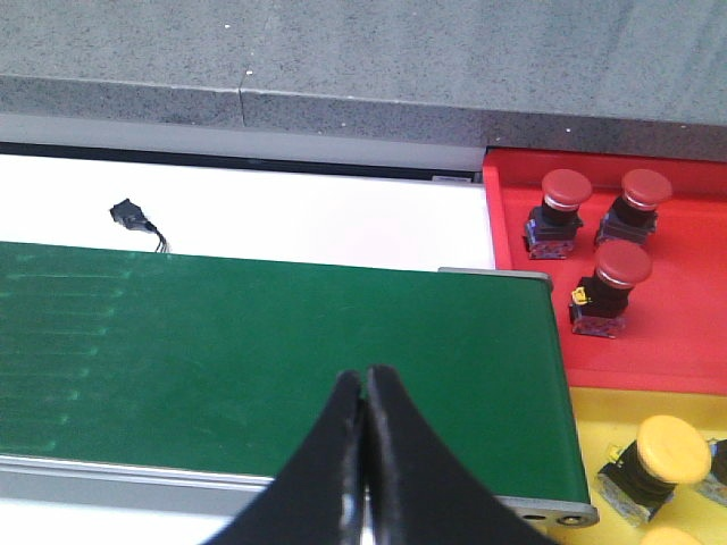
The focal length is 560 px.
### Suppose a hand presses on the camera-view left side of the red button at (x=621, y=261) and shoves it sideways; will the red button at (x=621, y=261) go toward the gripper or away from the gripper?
Away from the gripper

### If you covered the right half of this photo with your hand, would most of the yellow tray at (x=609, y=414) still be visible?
No

